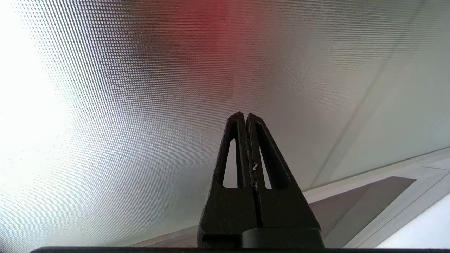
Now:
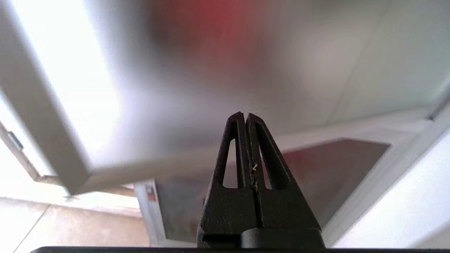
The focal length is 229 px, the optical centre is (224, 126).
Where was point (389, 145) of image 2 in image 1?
[415, 181]
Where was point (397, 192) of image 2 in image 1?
[422, 232]
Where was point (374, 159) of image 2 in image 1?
[397, 196]
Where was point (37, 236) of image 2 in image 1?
out of view
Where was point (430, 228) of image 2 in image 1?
out of view
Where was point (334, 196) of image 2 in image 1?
[346, 231]
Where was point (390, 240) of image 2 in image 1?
out of view
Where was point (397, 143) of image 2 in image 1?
[424, 179]
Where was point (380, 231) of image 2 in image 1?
out of view
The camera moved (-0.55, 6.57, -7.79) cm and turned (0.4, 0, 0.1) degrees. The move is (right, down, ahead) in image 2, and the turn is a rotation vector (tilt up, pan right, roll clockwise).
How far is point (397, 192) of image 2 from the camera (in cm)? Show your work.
Match in image 1: (422, 232)
Lens distortion: small
Corrected for the turn = (422, 232) rotated by (-0.4, 0, -0.1) degrees = (423, 234)
Shift in y = 234 - 192 = 42 px
Pixels from centre = 234 - 126 = 108 px
Depth = (focal length * move down - pixels from centre * move ahead) / shift = (229 * 6.57 - 108 * (-7.79)) / 42 = (1504.53 - (-841.32)) / 42 = 2345.85 / 42 = 55.9 cm
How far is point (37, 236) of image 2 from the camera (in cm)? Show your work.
Match in image 1: out of view, so can't triangulate
Estimated depth ≈ 110.9 cm
